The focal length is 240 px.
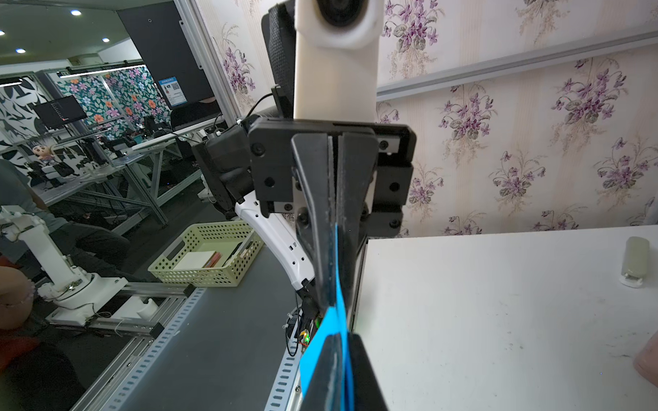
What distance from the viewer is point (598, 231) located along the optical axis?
22.05 inches

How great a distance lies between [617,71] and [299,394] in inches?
29.91

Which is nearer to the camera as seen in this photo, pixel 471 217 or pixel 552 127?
pixel 552 127

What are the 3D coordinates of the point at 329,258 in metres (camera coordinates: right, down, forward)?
(0.000, 0.020, 0.097)

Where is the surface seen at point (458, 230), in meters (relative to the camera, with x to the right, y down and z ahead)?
(0.390, 0.071, 0.719)

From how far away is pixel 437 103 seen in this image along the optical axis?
0.56m

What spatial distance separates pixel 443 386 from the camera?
1.305 ft

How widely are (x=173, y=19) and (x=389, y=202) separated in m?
0.82

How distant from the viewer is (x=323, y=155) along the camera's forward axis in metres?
0.12

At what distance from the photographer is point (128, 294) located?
816 mm

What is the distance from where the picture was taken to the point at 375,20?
120mm

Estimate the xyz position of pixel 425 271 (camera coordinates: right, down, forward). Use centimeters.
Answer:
(24.1, 15.2, 59.6)

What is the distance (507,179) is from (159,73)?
98.1 cm

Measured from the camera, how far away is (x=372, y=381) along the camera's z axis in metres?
0.06

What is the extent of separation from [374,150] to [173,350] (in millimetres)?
707

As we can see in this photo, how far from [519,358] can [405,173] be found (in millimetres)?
457

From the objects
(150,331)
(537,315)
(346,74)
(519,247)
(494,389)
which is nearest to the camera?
(346,74)

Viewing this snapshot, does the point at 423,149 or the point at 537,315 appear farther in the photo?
the point at 423,149

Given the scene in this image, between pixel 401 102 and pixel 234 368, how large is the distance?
66.6 centimetres

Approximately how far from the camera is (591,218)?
613mm

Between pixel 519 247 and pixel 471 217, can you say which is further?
pixel 471 217

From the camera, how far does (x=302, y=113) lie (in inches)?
5.75

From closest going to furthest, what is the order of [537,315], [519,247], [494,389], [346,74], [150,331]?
[346,74] < [494,389] < [537,315] < [519,247] < [150,331]
